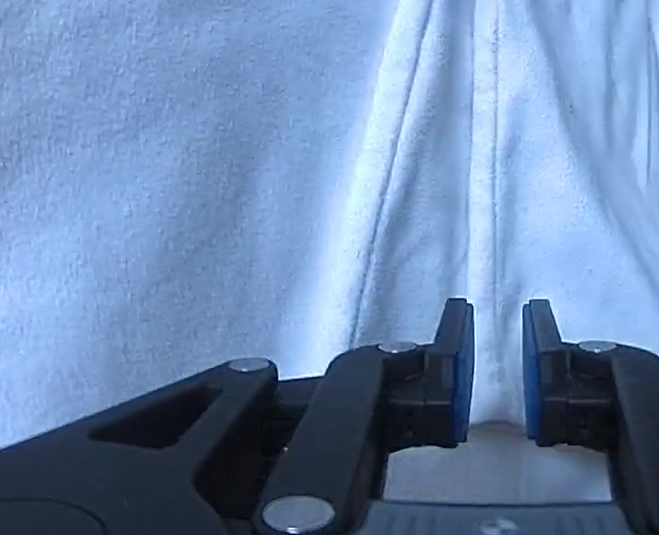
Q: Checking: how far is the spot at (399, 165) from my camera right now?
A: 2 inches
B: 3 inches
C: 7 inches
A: C
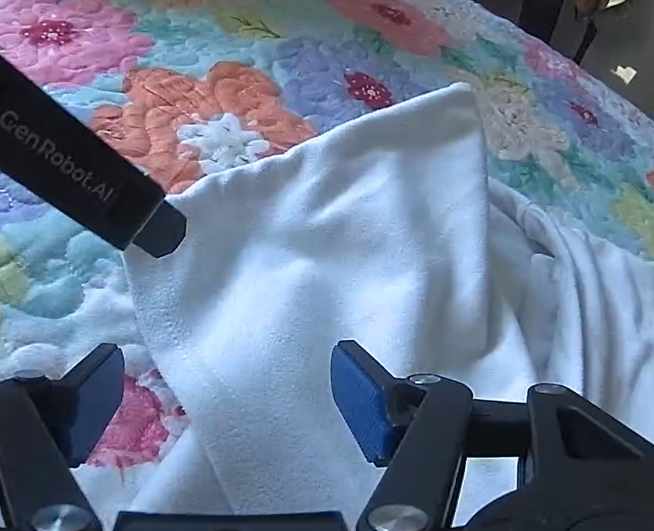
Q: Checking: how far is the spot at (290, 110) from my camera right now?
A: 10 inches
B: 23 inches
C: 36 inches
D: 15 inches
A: D
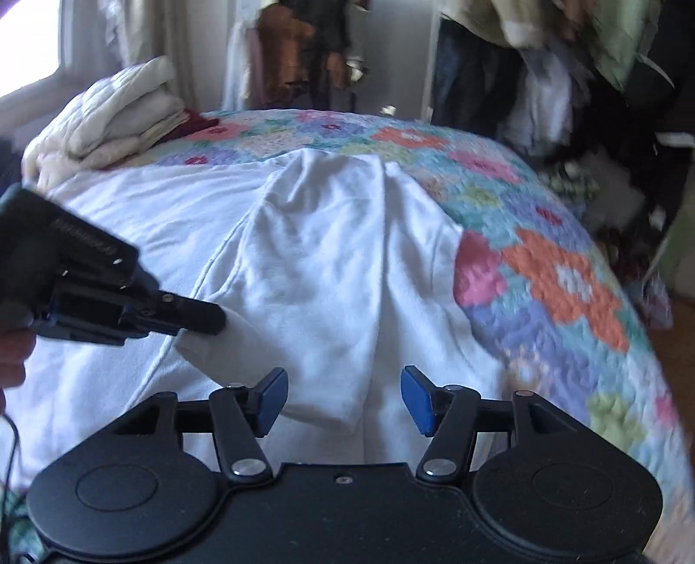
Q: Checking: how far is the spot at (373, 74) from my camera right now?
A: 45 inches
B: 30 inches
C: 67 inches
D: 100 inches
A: A
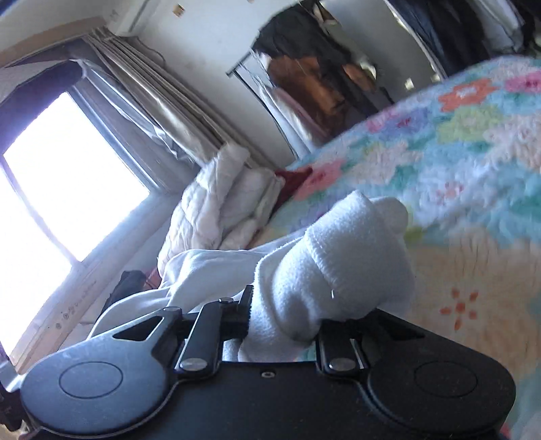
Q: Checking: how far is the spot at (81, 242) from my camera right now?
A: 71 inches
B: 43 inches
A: B
